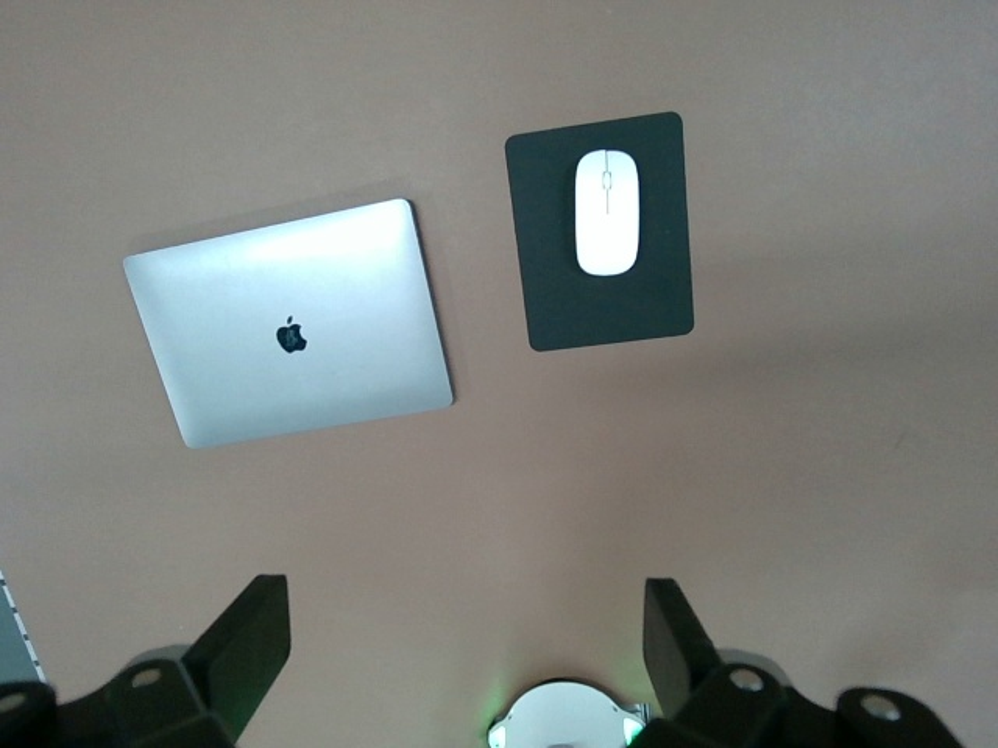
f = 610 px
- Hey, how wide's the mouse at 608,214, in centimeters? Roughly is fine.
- 6 cm
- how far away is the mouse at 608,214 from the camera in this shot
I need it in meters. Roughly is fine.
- 0.55 m
